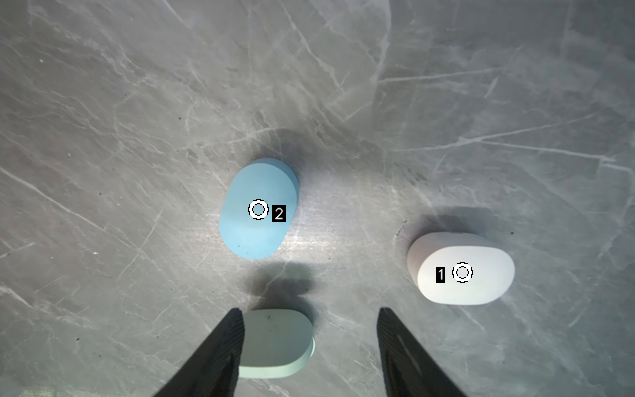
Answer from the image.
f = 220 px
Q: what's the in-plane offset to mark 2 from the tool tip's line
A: Left 28 millimeters, then up 22 millimeters.
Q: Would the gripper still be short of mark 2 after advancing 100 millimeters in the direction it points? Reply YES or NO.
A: NO.
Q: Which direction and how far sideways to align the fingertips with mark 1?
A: Right 94 millimeters.
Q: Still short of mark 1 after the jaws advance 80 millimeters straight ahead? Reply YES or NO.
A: NO.
